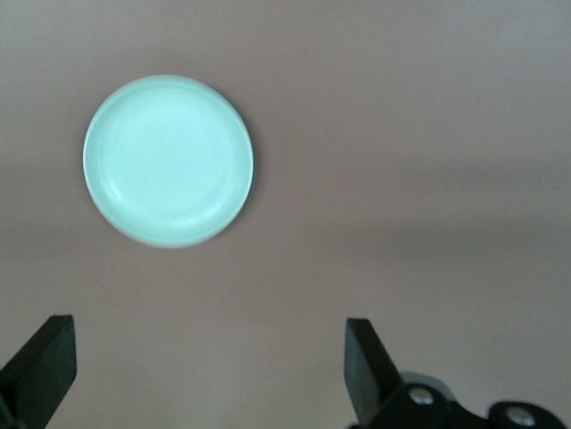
The green plate at (x=167, y=161) lies roughly 0.402 m from the fingertips.
